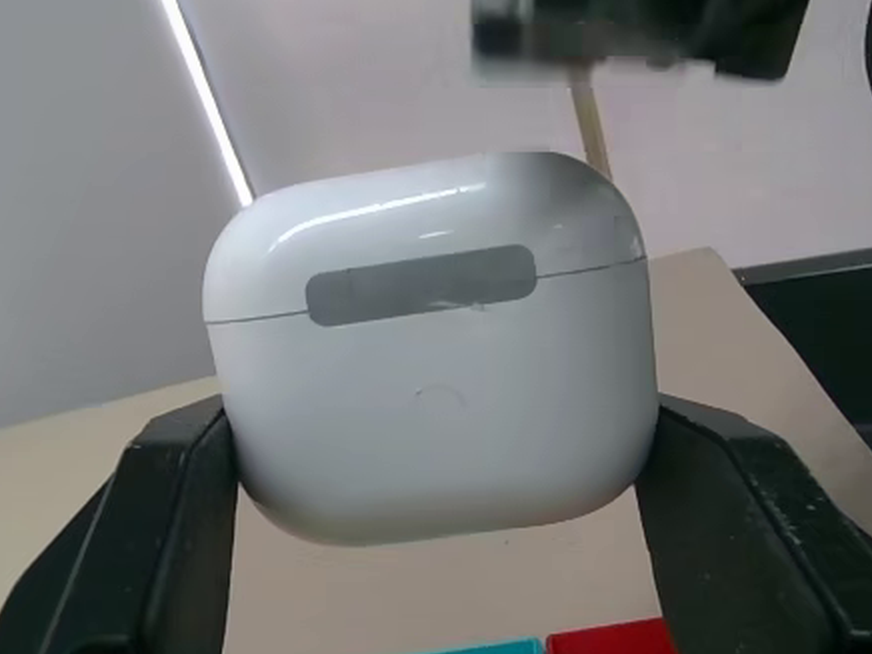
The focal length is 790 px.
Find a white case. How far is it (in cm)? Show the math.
Pixel: (433, 347)
Endpoints: (218, 376), (651, 322)
Apparent span = √((651 - 218)² + (376 - 322)²) = 436 px
Physical span ≈ 4.9 cm
Distance = focal length × physical span / apparent span = 790 × 4.9 / 436 = 8.9 cm
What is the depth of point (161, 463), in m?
0.081
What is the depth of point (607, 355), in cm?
8.5
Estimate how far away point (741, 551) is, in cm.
7.1
